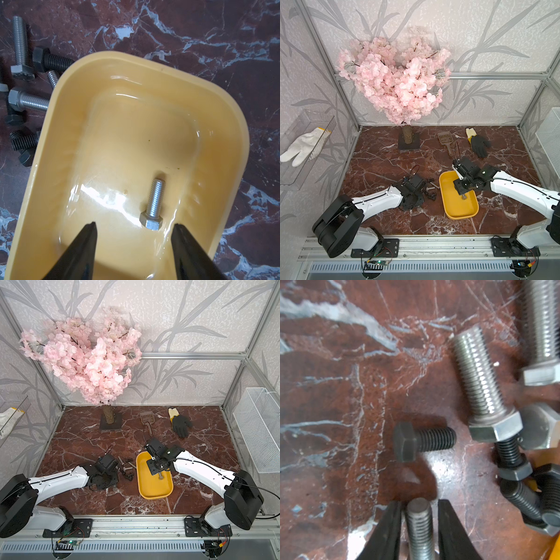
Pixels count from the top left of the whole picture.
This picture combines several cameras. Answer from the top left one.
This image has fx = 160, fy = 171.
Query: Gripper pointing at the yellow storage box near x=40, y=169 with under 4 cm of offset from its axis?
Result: no
